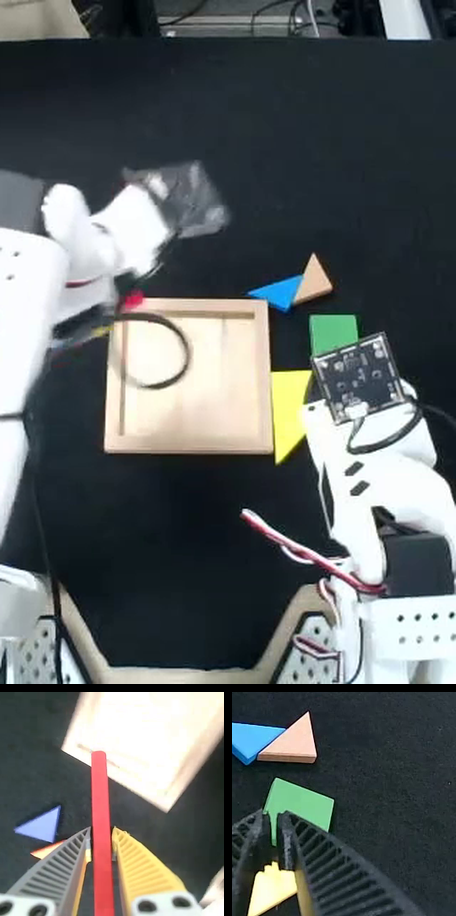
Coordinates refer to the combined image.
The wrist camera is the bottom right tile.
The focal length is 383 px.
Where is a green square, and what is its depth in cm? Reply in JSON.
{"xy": [302, 803], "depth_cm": 19.6}
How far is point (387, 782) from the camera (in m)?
0.230
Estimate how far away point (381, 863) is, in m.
0.202
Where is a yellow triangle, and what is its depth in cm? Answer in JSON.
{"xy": [268, 888], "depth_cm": 17.8}
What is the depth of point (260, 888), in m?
0.177
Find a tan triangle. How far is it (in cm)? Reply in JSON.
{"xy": [293, 746], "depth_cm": 21.5}
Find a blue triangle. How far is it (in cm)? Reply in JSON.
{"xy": [241, 737], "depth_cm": 20.9}
